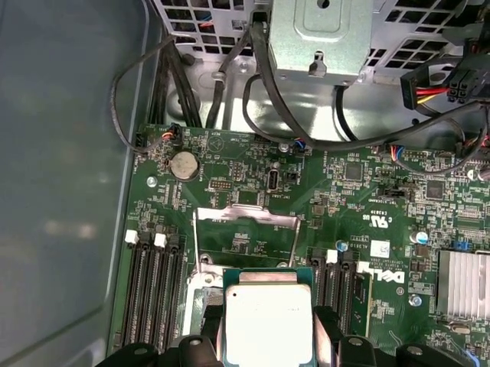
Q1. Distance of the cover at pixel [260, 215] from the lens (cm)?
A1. Roughly 21.7cm.

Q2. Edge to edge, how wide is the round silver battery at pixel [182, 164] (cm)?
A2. Roughly 2.0cm.

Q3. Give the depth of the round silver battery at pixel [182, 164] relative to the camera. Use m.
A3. Roughly 0.219m.

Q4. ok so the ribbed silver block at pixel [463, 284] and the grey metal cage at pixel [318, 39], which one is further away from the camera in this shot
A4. The ribbed silver block.

